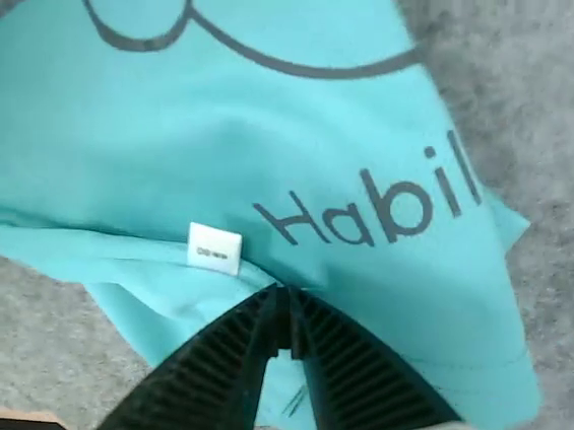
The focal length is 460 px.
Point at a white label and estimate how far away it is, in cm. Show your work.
Position in the image: (214, 248)
Opposite edges: (188, 243), (240, 255)
Span in the image = √((240 - 188)² + (255 - 243)²) = 53 px
True span ≈ 1.6 cm
Distance = focal length × true span / span in the image = 460 × 1.6 / 53 = 13.9 cm
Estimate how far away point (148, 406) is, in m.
0.087
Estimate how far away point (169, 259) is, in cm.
14.3
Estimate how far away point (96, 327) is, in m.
0.199
